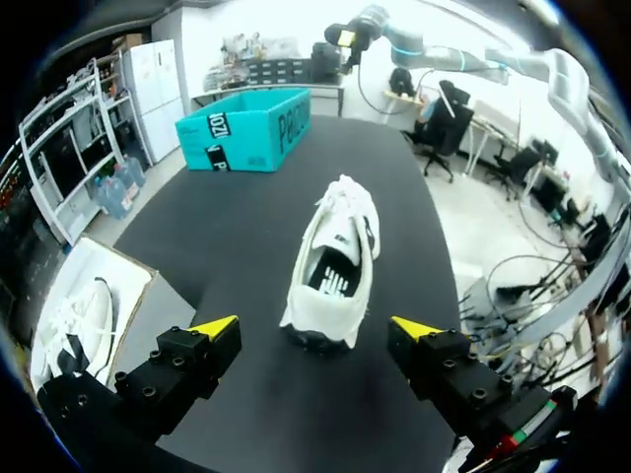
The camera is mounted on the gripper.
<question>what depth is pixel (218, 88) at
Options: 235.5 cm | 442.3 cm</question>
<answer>235.5 cm</answer>
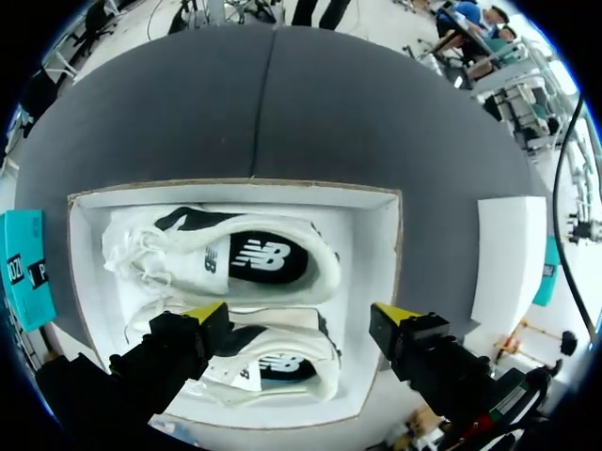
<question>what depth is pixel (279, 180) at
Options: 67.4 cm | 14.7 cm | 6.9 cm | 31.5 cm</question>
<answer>14.7 cm</answer>
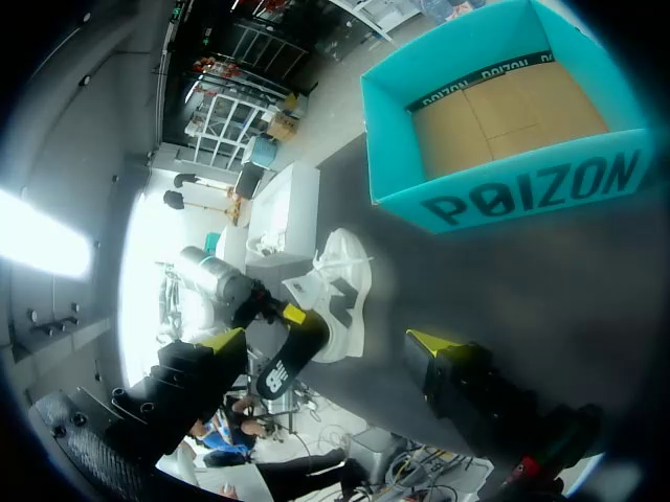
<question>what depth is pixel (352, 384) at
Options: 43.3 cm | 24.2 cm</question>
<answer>43.3 cm</answer>
